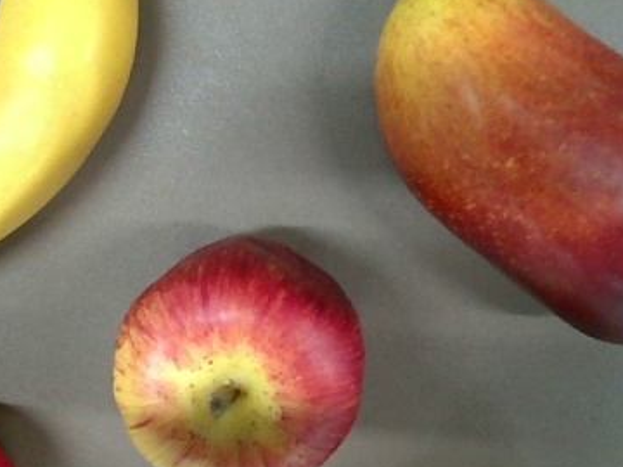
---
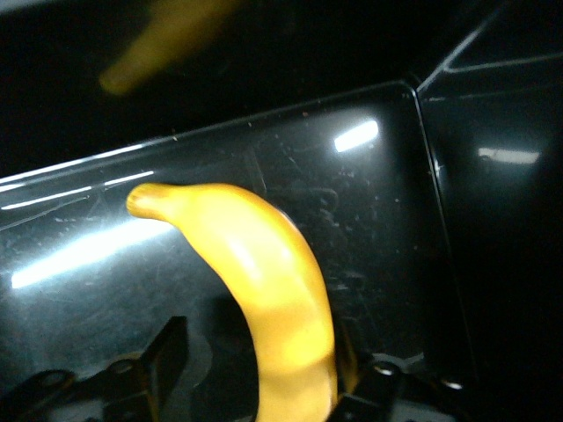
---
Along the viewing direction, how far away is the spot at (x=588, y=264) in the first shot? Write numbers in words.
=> seventeen centimetres
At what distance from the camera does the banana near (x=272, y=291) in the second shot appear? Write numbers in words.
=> thirteen centimetres
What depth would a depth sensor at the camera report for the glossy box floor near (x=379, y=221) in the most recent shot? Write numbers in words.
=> seventeen centimetres
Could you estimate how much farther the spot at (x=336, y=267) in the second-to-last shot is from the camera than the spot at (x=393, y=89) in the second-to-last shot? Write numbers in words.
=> five centimetres
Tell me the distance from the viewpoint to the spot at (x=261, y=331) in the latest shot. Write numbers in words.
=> thirteen centimetres
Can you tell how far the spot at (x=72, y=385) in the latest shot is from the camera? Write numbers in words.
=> ten centimetres
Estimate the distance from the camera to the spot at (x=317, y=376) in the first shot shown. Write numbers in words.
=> seventeen centimetres
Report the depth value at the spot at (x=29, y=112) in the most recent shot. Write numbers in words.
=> eleven centimetres
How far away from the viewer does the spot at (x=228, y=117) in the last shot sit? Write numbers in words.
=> sixteen centimetres
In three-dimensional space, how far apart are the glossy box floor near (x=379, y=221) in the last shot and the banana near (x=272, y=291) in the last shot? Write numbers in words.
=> seven centimetres
